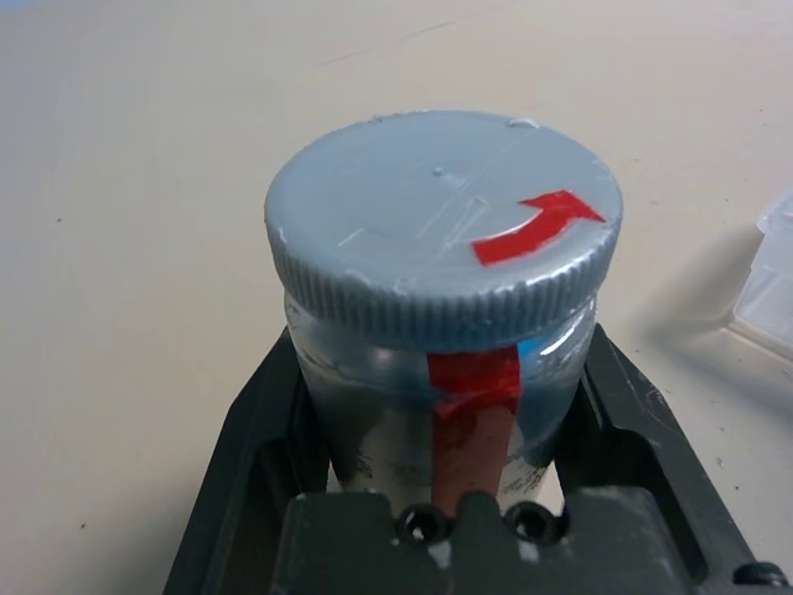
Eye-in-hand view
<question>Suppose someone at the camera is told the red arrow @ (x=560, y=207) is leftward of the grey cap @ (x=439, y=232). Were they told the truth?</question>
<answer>no</answer>
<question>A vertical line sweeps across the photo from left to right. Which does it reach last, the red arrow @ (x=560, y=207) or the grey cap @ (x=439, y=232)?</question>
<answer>the red arrow</answer>
